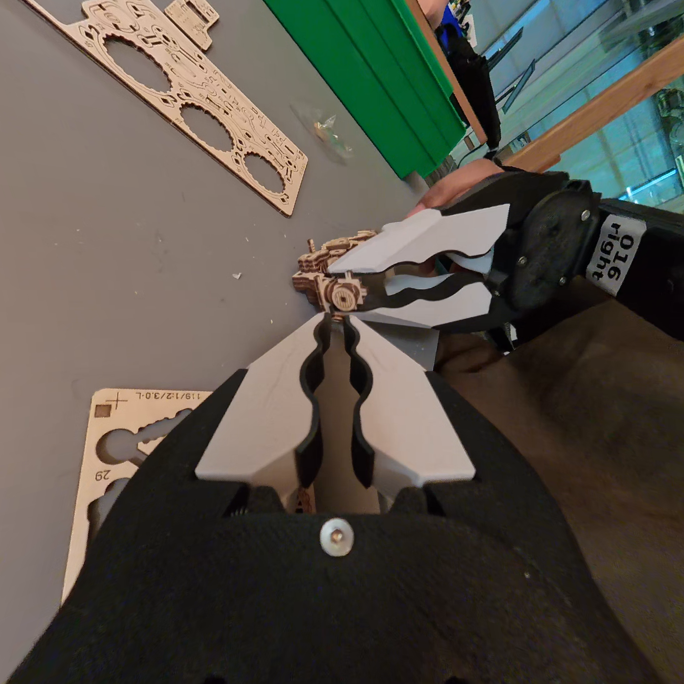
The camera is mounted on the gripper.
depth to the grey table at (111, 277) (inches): 4.6
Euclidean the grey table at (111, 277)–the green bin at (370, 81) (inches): 15.8
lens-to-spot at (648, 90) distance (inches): 70.8
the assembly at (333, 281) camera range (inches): 6.1
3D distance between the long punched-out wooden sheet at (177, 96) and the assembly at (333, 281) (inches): 6.0
